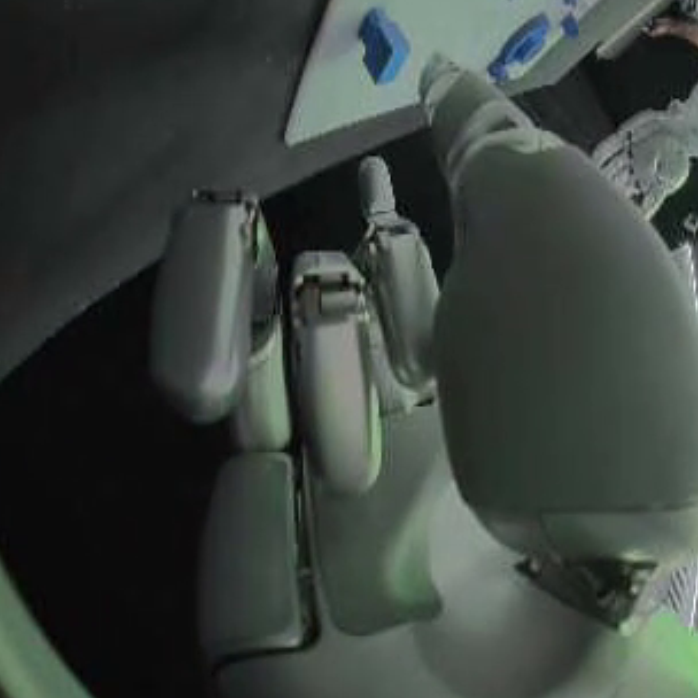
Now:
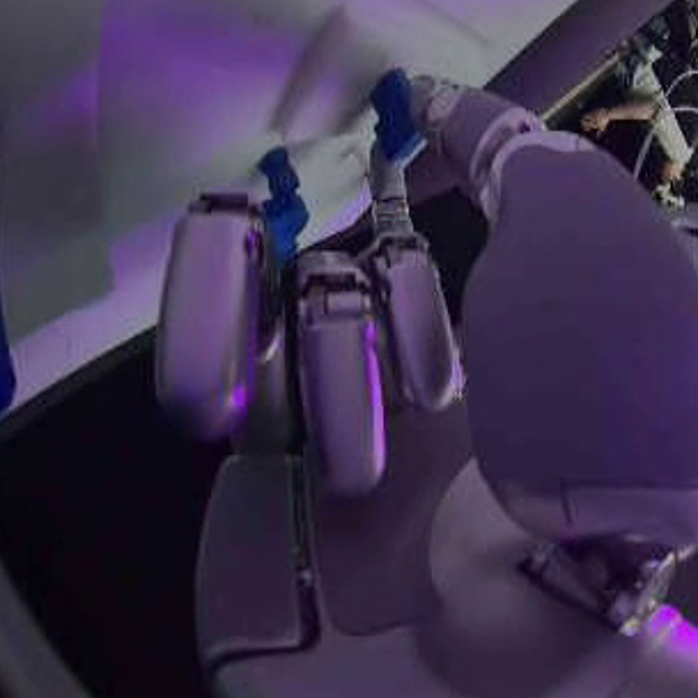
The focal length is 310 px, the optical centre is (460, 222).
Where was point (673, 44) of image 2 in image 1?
out of view
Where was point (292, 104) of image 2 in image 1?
out of view
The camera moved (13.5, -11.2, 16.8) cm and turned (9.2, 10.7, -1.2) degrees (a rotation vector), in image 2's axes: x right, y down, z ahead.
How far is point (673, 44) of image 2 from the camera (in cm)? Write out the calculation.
Same point in image 1: out of view, so can't triangulate
Estimated depth ~ 63.1 cm
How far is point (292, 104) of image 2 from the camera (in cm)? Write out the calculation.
Same point in image 1: out of view, so can't triangulate
Estimated depth ~ 9.9 cm
